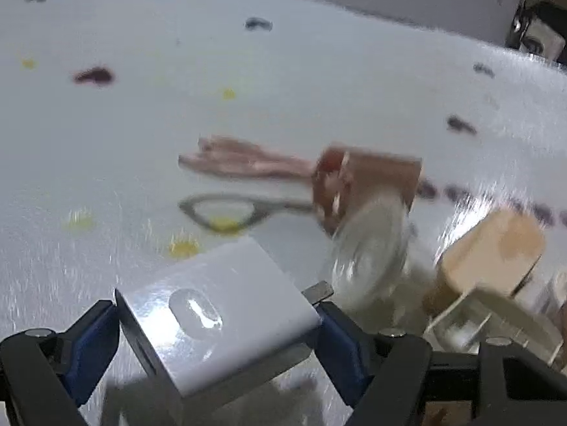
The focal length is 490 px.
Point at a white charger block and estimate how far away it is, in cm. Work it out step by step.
Location: (222, 323)
Edge pixels: (187, 260), (254, 387)
Span in pixels = √((254 - 187)² + (387 - 260)²) = 144 px
Actual span ≈ 4.0 cm
Distance from the camera = focal length × actual span / span in pixels = 490 × 4.0 / 144 = 13.6 cm
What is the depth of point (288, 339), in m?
0.124
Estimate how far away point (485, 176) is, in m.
0.298
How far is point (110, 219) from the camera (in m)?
0.230
